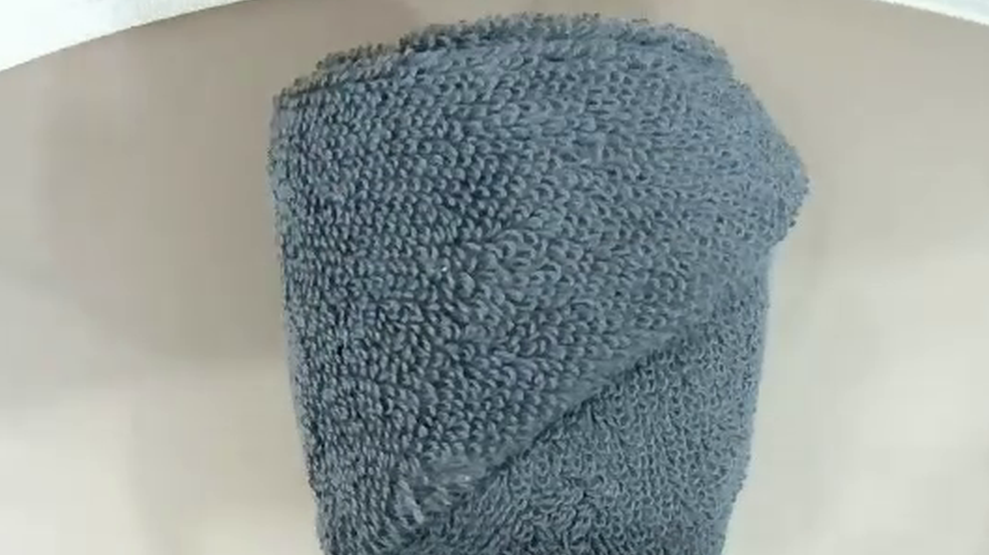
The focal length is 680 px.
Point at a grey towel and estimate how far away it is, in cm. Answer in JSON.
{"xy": [537, 210], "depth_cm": 7.9}
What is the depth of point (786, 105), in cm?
18.4
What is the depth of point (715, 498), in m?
0.094
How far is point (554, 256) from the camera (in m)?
0.080
